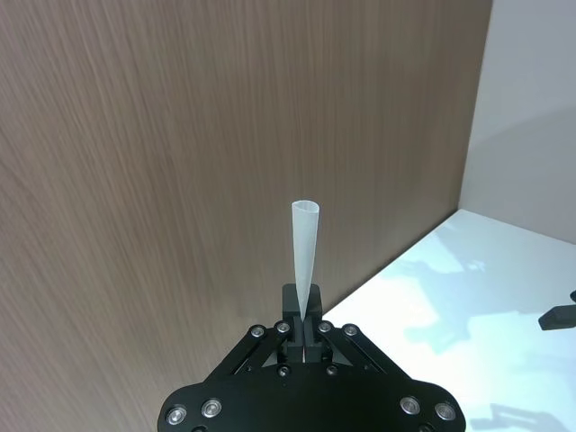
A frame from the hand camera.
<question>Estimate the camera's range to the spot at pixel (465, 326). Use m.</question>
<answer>Depth: 0.484 m.</answer>
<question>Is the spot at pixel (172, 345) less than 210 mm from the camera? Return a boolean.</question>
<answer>False</answer>
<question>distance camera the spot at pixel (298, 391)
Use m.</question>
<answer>Roughly 0.127 m.</answer>
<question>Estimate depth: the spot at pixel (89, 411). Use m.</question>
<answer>Approximately 0.316 m.</answer>
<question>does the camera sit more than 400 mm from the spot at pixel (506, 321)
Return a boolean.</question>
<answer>True</answer>
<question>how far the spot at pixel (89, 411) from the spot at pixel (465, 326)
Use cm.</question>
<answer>My estimate is 45.7 cm.</answer>
